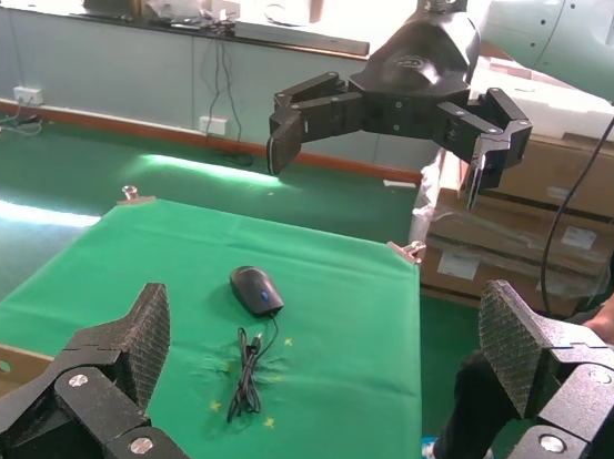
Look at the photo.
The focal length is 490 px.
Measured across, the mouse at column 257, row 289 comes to 0.059m.
